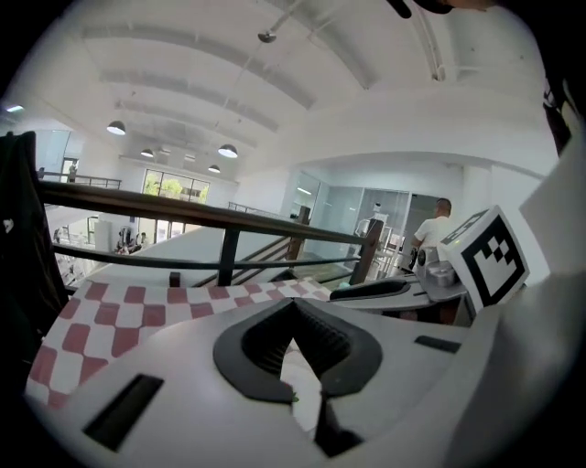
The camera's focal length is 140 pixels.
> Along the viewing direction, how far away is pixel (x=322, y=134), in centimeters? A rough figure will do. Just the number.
227
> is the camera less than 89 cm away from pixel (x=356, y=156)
no
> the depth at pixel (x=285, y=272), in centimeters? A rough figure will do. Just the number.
249
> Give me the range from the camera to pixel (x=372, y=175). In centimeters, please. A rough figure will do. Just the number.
305
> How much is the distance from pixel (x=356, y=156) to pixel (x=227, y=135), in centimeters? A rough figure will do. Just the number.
440
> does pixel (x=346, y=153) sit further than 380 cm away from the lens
no
